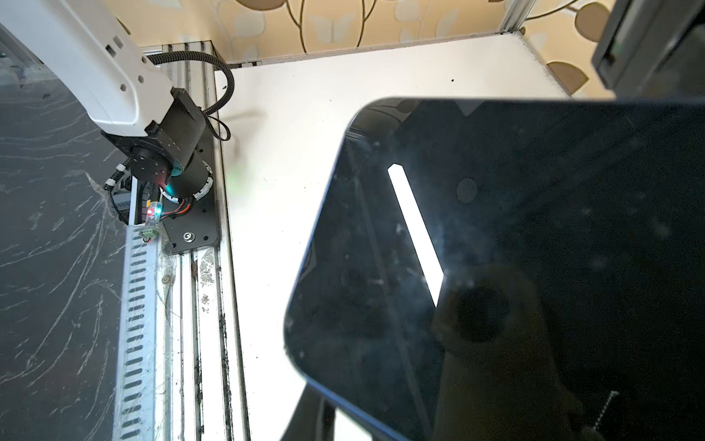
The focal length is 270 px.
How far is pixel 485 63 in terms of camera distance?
589 mm

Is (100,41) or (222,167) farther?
(222,167)

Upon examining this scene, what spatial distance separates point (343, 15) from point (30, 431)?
0.74 m

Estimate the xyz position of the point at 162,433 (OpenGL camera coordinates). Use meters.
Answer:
(-0.202, -0.211, -0.301)

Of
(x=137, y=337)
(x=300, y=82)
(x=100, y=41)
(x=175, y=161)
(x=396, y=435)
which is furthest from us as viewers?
(x=300, y=82)

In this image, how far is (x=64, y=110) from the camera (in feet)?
1.43

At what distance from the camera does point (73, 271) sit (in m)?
0.35

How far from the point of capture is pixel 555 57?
2.015ft

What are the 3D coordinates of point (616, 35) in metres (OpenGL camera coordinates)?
(0.082, 0.054, -0.082)

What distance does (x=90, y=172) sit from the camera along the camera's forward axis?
400 millimetres

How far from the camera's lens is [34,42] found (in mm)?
183

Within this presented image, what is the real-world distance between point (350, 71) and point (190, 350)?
0.51 metres

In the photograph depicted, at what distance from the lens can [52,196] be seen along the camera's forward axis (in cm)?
38.3

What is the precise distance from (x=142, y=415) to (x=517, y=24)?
39.32 inches

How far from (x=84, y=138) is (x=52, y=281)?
0.21m

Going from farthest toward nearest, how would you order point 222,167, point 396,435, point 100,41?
point 222,167 > point 100,41 > point 396,435

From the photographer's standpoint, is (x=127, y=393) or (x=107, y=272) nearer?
(x=127, y=393)

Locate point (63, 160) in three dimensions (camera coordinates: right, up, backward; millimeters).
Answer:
(-434, 86, -404)

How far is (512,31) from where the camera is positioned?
682mm

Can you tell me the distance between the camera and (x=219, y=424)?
31.0 centimetres

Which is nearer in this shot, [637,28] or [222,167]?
[637,28]

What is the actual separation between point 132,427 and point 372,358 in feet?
1.24

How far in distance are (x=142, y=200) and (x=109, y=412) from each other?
9.21 inches
